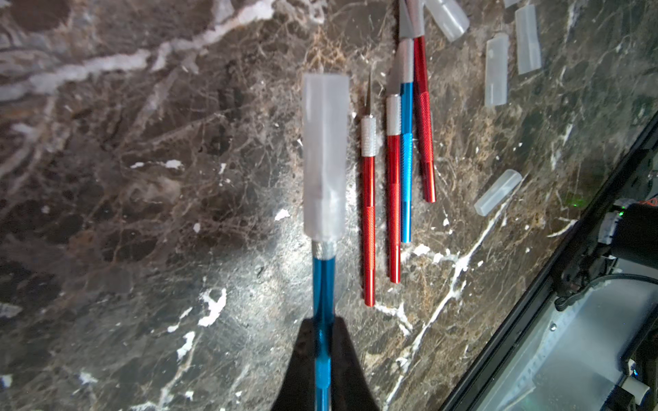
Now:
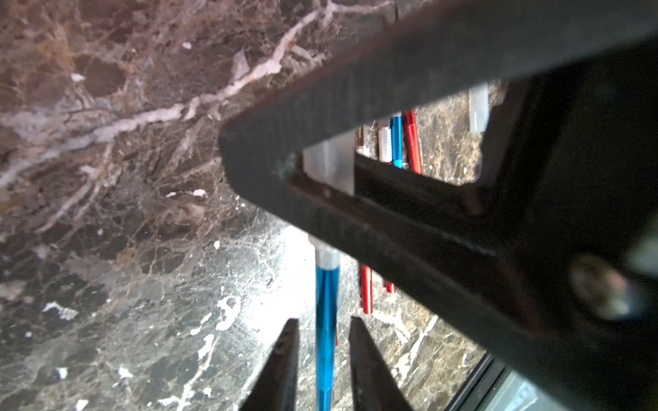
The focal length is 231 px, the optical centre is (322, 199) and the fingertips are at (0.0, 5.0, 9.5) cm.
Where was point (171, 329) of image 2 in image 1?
[143, 326]
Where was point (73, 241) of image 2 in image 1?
[10, 220]
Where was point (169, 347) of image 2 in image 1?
[141, 346]
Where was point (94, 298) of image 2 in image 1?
[42, 291]
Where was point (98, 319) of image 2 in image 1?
[50, 316]
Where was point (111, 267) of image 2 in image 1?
[63, 254]
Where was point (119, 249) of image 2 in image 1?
[72, 232]
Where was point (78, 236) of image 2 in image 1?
[16, 214]
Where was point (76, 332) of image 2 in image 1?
[22, 332]
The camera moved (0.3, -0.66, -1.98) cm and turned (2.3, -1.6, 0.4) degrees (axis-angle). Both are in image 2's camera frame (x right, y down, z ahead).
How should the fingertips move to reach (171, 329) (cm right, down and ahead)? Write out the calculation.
In image 1: (143, 326)
Lens distortion: small
With the camera's turn undone = (143, 326) rotated by (-2.3, 1.6, -0.4) degrees = (150, 337)
Disparity in x = 150 - 171 = -21 px
Pixels from centre = 150 - 322 = -172 px
Depth = (focal length · move right - pixels from centre · move ahead) / disparity = (231 · 0.3 - (-172) · (-1.98)) / (-21) = (69.3 - 340.56) / (-21) = -271.26 / (-21) = 12.9 cm
Right of the camera ≈ -8.5 cm
Down from the camera ≈ 6.8 cm
From the fingertips = (right, down, depth) - fingertips = (-8.5, 6.8, 12.9) - (0.0, 5.0, 9.5) = (-8.5, 1.8, 3.4) cm
If I closed now, would that point be between the fingertips? no
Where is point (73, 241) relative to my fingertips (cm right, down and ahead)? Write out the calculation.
In image 1: (10, 220)
Lens distortion: small
With the camera's turn undone = (10, 220) rotated by (-2.3, 1.6, -0.4) degrees = (26, 231)
Disparity in x = 26 - 73 = -47 px
Pixels from centre = 26 - 322 = -296 px
Depth = (focal length · move right - pixels from centre · move ahead) / disparity = (231 · 0.3 - (-296) · (-1.98)) / (-47) = (69.3 - 586.08) / (-47) = -516.78 / (-47) = 11.0 cm
Right of the camera = (x - centre x) · depth / focal length = (73 - 322) · 11.0 / 231 = -11.9 cm
Down from the camera = (y - centre y) · depth / focal length = (241 - 199) · 11.0 / 231 = 2.0 cm
From the fingertips = (right, down, depth) - fingertips = (-11.9, 2.0, 11.0) - (0.0, 5.0, 9.5) = (-11.9, -3.0, 1.5) cm
If I closed now, would that point be between the fingertips? no
